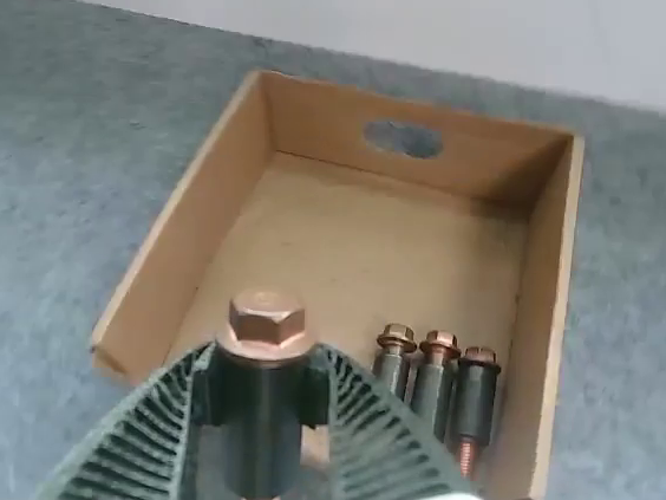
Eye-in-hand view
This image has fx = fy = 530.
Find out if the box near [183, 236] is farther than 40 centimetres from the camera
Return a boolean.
false

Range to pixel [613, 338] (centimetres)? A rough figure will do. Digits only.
28

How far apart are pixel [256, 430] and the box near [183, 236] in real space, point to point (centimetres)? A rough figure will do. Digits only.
17

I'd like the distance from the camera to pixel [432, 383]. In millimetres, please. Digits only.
257

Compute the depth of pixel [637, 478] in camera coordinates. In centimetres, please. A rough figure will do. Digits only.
25

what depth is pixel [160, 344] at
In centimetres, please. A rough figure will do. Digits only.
27

